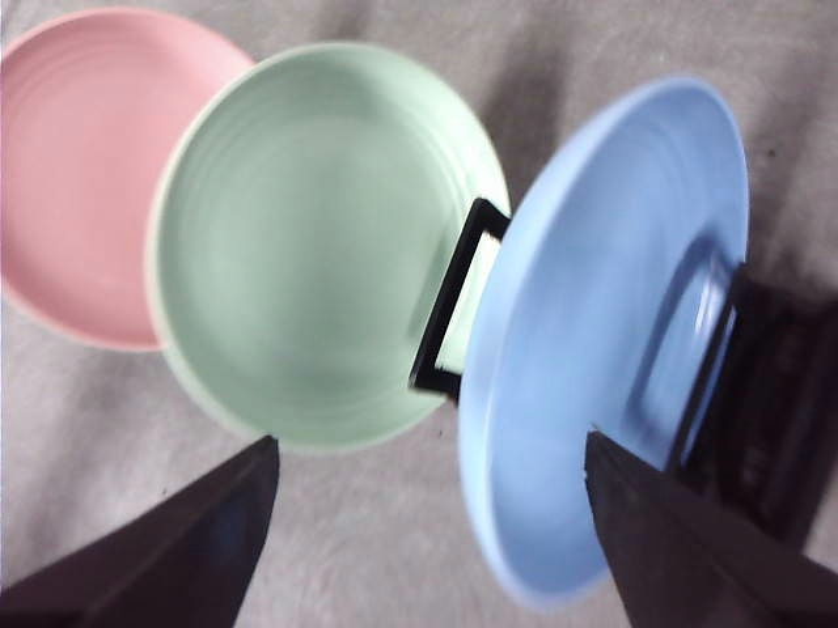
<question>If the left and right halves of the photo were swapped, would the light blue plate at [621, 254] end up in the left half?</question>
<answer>yes</answer>
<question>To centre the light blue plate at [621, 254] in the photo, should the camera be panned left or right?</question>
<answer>right</answer>
